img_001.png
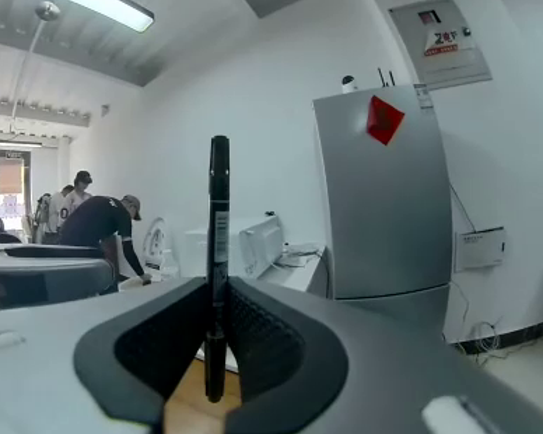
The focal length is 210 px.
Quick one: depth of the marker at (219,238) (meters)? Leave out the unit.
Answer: 0.10
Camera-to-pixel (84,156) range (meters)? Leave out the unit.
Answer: 2.75
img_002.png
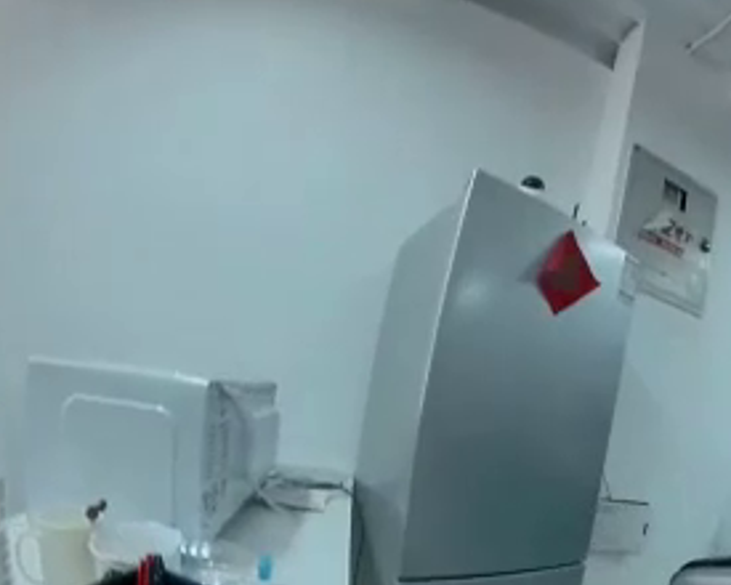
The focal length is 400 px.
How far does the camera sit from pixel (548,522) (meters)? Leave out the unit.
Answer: 0.72
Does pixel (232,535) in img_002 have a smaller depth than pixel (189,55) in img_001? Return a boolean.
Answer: true
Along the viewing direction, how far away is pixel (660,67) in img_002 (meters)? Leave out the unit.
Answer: 1.39
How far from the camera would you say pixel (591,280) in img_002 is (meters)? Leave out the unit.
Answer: 0.83
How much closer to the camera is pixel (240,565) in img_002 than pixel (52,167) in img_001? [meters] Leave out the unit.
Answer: 2.53
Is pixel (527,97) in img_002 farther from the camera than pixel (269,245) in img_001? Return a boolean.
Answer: true
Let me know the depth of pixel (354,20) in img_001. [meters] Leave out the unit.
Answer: 1.11
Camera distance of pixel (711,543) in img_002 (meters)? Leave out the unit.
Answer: 0.97
